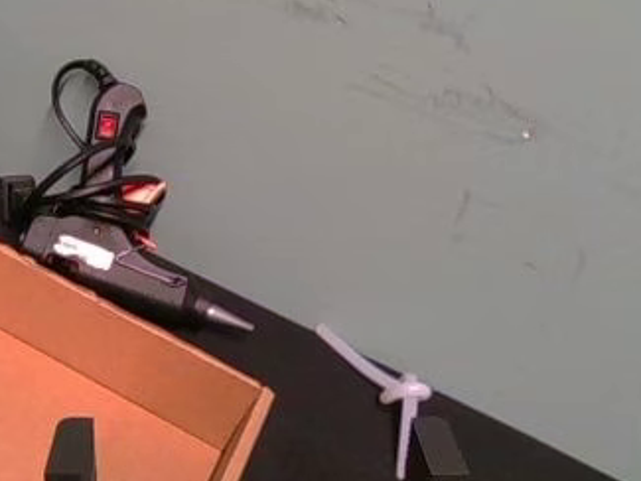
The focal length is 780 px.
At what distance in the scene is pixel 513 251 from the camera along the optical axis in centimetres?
40.9

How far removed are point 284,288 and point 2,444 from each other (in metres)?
0.190

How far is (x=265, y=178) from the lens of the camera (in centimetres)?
41.7

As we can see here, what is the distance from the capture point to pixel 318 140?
403 millimetres

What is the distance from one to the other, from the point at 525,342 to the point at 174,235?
200 millimetres

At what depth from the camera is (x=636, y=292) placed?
405 mm

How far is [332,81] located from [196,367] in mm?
158

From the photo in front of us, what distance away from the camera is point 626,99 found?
0.370m

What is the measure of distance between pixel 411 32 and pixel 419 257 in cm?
11.7

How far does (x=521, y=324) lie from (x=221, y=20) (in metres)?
0.222

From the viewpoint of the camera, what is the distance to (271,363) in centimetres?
40.9

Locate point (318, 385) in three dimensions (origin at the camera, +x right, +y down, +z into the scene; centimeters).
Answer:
(-0.2, 7.5, 41.1)

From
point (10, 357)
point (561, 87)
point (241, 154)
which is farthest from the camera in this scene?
point (241, 154)

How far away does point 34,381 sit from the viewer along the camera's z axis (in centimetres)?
32.5

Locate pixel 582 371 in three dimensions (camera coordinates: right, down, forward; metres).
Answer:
(0.136, 0.068, 0.429)

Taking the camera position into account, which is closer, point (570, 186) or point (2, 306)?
point (2, 306)

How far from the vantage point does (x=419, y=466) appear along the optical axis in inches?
6.94

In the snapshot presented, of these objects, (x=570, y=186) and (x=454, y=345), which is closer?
(x=570, y=186)

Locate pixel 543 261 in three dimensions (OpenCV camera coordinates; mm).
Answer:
(111, 10, 408)

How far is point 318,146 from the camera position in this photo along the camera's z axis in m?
0.405

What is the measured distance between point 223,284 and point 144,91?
0.120 metres

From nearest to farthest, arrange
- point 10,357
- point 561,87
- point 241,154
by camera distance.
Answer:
1. point 10,357
2. point 561,87
3. point 241,154

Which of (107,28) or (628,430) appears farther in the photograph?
(628,430)
